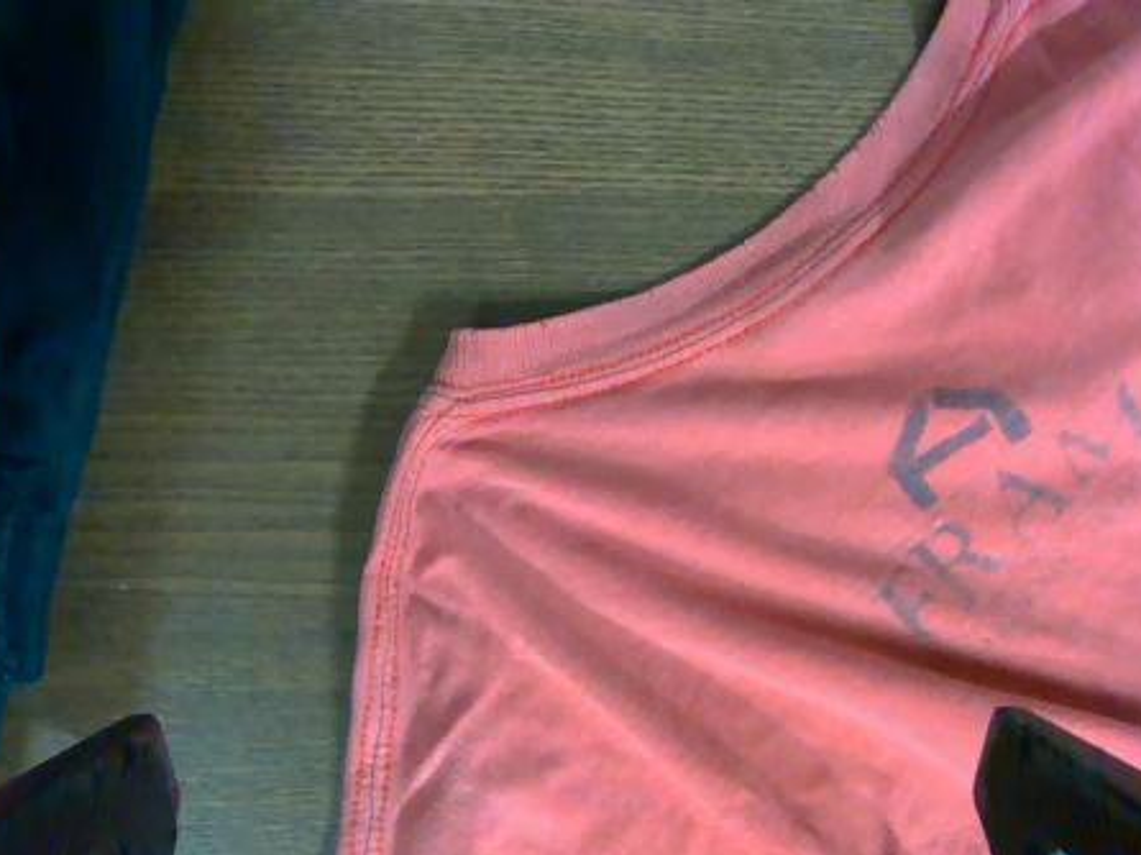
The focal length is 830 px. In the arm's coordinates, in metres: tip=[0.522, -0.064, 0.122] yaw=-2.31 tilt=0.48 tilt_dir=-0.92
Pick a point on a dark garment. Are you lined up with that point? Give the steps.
Dark garment: pixel (44, 65)
Where the gripper would land: (531, 596)
Error right in the picture ≈ -0.104 m
Error up in the picture ≈ 0.115 m
Picture right, in the arm's axes = (cos(yaw), sin(yaw)) = (cos(-2.31), sin(-2.31)) = (-0.674, -0.739)
Picture up, in the arm's axes = (-sin(yaw), cos(yaw)) = (0.739, -0.674)
Move = error right · picture right + error up · picture up = -0.104 · (-0.674, -0.739) + 0.115 · (0.739, -0.674) = (0.155, -0.001) m
New position = tip + move = (0.522, -0.064) + (0.155, -0.001) = (0.677, -0.065) m
Length of the move = √(0.155² + (-0.001)²) = 0.155 m
Lined up (within 0.02 m)? 0.155 ≥ 0.02, so no
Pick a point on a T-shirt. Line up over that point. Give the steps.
T-shirt: pixel (952, 464)
Where the gripper would land: (531, 596)
Error right in the picture ≈ 0.117 m
Error up in the picture ≈ 0.036 m
Picture right, in the arm's axes = (cos(yaw), sin(yaw)) = (cos(-2.31), sin(-2.31)) = (-0.674, -0.739)
Picture up, in the arm's axes = (-sin(yaw), cos(yaw)) = (0.739, -0.674)
Move = error right · picture right + error up · picture up = 0.117 · (-0.674, -0.739) + 0.036 · (0.739, -0.674) = (-0.052, -0.111) m
New position = tip + move = (0.522, -0.064) + (-0.052, -0.111) = (0.470, -0.175) m
Length of the move = √((-0.052)² + (-0.111)²) = 0.123 m
Lined up already (within 0.02 m)? 0.123 ≥ 0.02, so no
